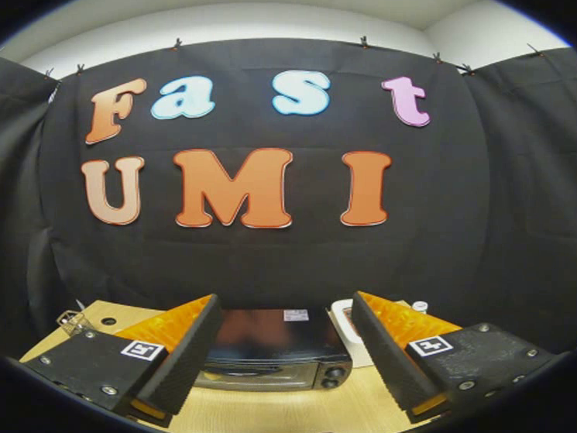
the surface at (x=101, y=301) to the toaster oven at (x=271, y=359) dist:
84.9 cm
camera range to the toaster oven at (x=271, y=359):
38.3 cm
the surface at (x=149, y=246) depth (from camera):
79.8 cm
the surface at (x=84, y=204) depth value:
76.4 cm
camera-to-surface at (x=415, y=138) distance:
81.0 cm
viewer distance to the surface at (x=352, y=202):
82.2 cm
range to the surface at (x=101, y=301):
77.9 cm
